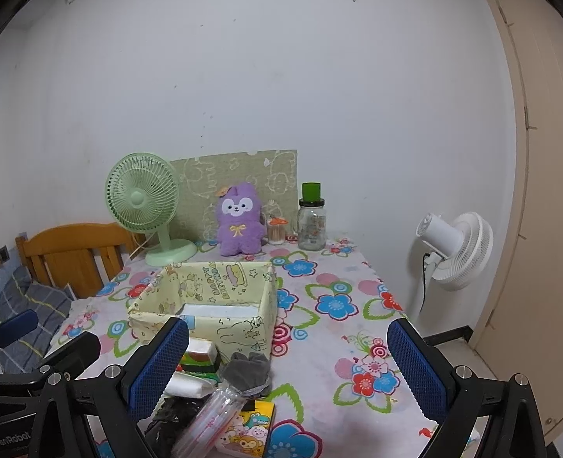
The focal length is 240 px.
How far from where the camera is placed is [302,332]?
36.3cm

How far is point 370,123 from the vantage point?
0.701 meters

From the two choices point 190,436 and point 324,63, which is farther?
point 324,63

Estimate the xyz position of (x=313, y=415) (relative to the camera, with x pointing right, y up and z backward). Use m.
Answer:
(0.037, -0.215, -0.216)

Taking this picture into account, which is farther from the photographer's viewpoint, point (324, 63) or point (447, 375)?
point (324, 63)

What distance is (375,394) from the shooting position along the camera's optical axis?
23.3 cm

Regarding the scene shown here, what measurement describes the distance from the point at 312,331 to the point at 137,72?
0.941 m

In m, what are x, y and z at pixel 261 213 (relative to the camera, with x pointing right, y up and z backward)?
(-0.060, 0.047, -0.727)

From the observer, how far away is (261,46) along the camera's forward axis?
60.9 cm

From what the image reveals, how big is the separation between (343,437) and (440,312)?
1.087m

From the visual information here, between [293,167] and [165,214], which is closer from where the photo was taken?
[165,214]

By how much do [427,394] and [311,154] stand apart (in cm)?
73.5

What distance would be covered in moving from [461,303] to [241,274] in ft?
3.917

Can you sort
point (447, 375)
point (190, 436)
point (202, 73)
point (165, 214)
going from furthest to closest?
1. point (202, 73)
2. point (165, 214)
3. point (190, 436)
4. point (447, 375)

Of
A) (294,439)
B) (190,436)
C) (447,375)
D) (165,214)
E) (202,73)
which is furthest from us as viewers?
(202,73)

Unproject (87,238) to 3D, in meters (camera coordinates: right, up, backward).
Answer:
(-0.780, -0.017, -0.734)

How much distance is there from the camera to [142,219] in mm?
545

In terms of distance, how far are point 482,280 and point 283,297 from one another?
3.734 ft

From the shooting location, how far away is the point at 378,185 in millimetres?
765

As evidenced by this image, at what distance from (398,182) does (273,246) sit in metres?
0.486

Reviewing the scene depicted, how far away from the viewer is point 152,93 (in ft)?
2.073

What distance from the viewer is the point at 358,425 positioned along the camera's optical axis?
194 millimetres

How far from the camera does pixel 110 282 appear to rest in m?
0.530
